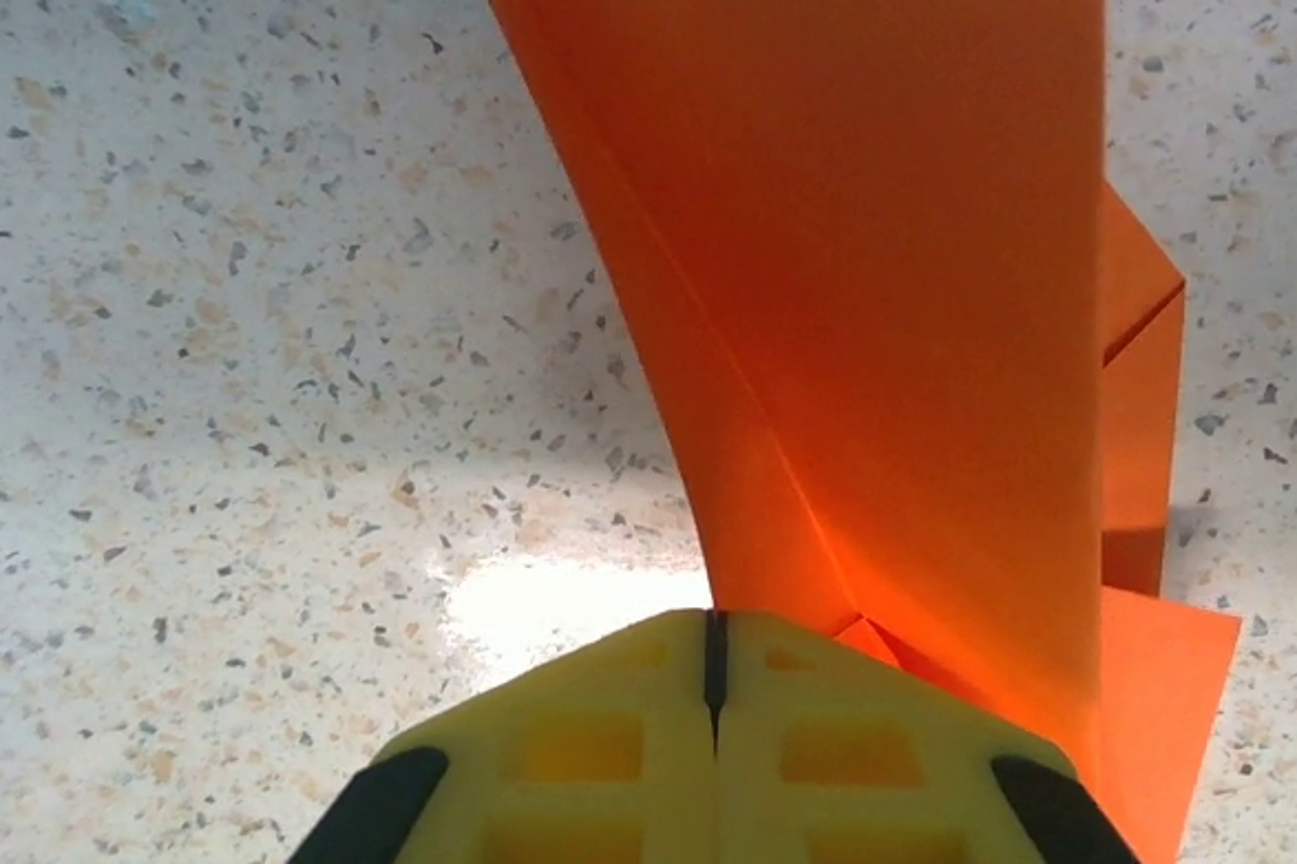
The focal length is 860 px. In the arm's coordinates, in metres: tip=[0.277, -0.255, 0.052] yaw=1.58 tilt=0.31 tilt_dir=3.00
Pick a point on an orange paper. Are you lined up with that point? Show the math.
Orange paper: at (827, 122)
Going straight down, the gripper lands at: (712, 584)
Offset right in the image ≈ 0.013 m
Offset up in the image ≈ 0.057 m
Image right, in the arm's axes = (cos(yaw), sin(yaw)) = (cos(1.58), sin(1.58)) = (-0.009, 1.000)
Image up, in the arm's axes = (-sin(yaw), cos(yaw)) = (-1.000, -0.009)
Move = offset right × image right + offset up × image up = 0.013 × (-0.009, 1.000) + 0.057 × (-1.000, -0.009) = (-0.057, 0.012) m
New position = tip + move = (0.277, -0.255) + (-0.057, 0.012) = (0.220, -0.243) m
Distance to move = √((-0.057)² + 0.012²) = 0.058 m
Lined up (within 0.02 m)? 0.058 ≥ 0.02, so no
